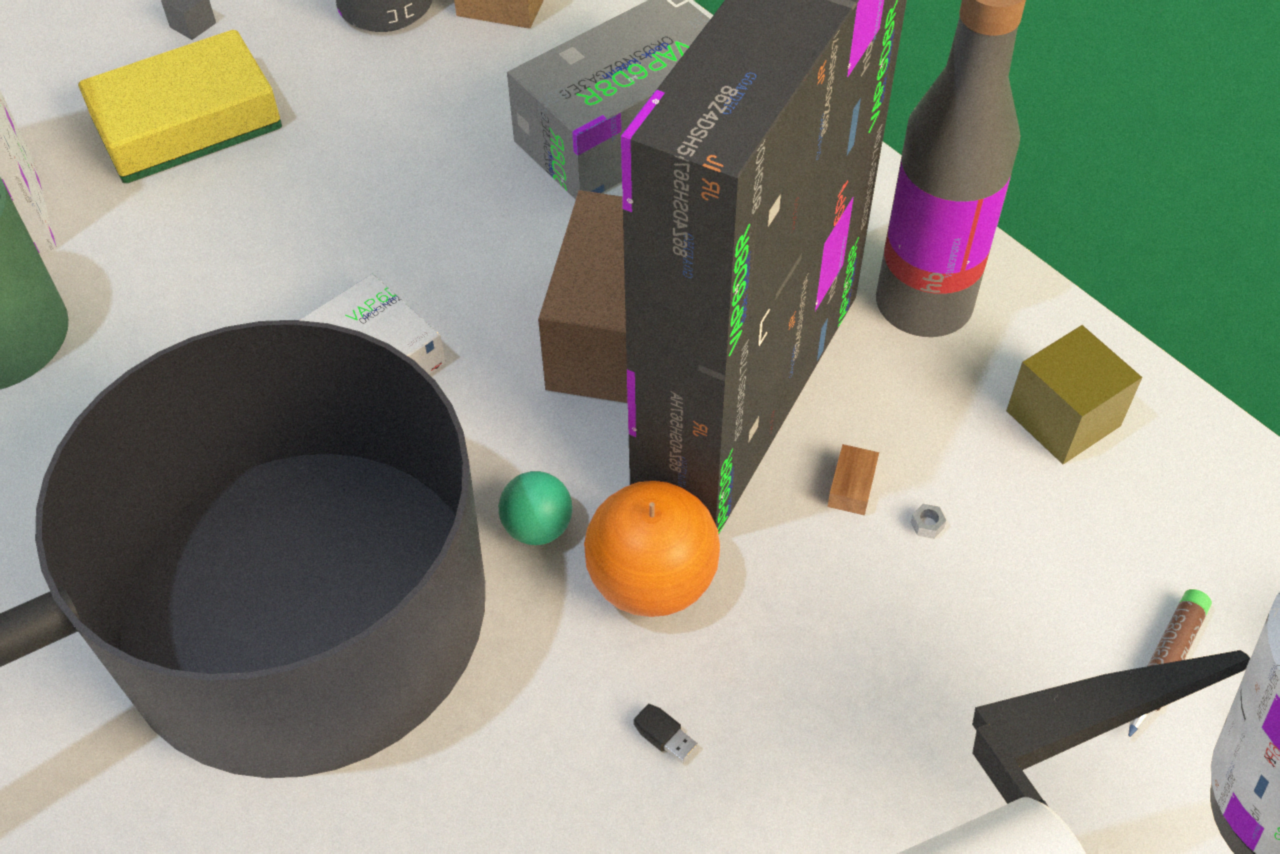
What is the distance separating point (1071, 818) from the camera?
705mm

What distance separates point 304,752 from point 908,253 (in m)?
0.424

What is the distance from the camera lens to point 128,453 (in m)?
0.748

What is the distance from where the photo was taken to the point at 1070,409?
0.793 metres

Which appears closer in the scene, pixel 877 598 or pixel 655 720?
pixel 655 720

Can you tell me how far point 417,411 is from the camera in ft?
2.481

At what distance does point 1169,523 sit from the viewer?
2.629 ft

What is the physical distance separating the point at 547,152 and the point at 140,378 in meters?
0.325

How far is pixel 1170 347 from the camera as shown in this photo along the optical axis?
1.306 m

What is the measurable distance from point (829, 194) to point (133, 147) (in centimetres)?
47.5

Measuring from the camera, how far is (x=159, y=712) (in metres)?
0.679

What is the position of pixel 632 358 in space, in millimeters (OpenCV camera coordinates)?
(-4, -33, 702)

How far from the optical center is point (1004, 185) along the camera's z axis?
79.2 centimetres

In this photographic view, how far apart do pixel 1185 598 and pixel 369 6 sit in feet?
2.167

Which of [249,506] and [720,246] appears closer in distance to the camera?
[720,246]

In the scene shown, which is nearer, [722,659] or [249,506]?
[722,659]

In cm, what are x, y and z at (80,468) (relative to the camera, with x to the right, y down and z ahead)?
(-27.3, 2.0, 71.4)
